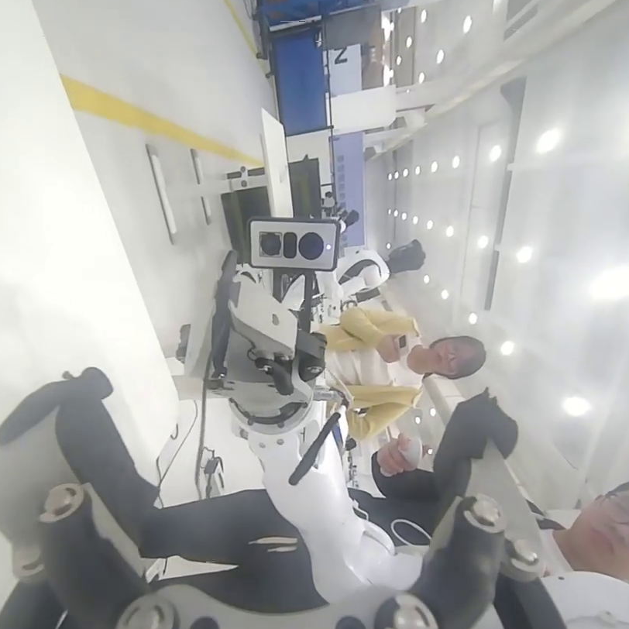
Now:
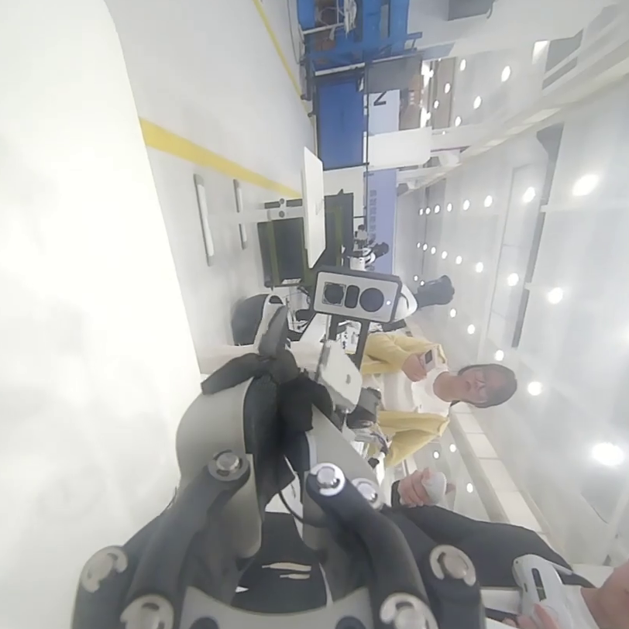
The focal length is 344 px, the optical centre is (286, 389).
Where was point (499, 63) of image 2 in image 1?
[460, 13]
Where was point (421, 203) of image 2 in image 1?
[389, 167]
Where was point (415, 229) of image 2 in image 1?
[385, 195]
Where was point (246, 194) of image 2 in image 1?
[205, 163]
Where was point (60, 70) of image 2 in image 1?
out of view
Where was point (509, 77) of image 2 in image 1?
[470, 28]
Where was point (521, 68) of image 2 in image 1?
[482, 18]
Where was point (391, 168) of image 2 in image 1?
[357, 131]
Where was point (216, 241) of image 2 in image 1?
[178, 216]
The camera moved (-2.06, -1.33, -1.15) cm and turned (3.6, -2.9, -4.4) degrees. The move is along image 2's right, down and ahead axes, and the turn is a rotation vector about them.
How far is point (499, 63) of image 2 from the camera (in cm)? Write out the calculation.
Match in image 1: (460, 13)
Lens distortion: small
Corrected for the turn = (460, 13) rotated by (-3.6, 2.9, 4.4) degrees = (498, 62)
Shift in x = 498 - 499 = -1 px, too small to triangulate
Estimated depth ≈ 597.1 cm
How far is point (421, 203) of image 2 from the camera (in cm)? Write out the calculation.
Match in image 1: (389, 167)
Lens distortion: small
Corrected for the turn = (389, 167) rotated by (-3.6, 2.9, 4.4) degrees = (420, 202)
Shift in x = 420 - 421 = -1 px, too small to triangulate
Estimated depth ≈ 697.2 cm
